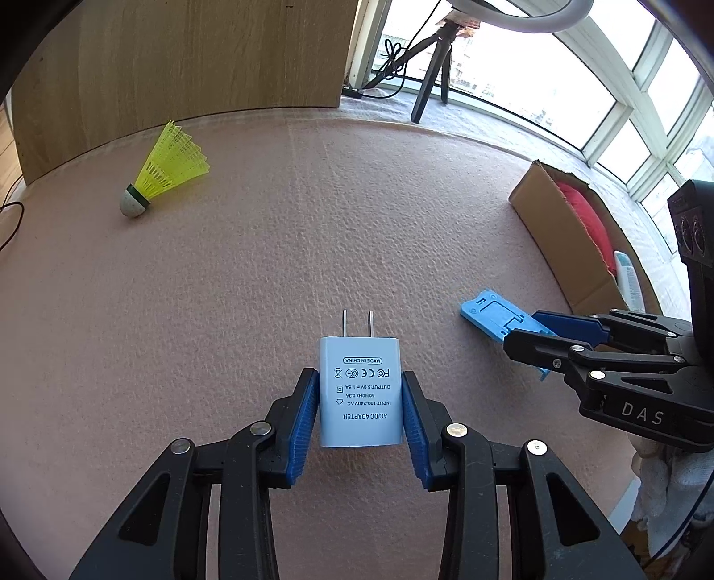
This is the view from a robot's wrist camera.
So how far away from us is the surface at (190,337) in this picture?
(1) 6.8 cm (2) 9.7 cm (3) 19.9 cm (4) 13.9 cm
(4)
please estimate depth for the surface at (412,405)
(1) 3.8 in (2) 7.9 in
(1)
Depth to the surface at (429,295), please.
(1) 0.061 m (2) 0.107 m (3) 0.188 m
(3)
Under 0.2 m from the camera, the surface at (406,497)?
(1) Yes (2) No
(1)
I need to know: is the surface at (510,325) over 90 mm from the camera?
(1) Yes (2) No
(1)
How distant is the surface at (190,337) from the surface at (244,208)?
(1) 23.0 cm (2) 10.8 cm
(2)
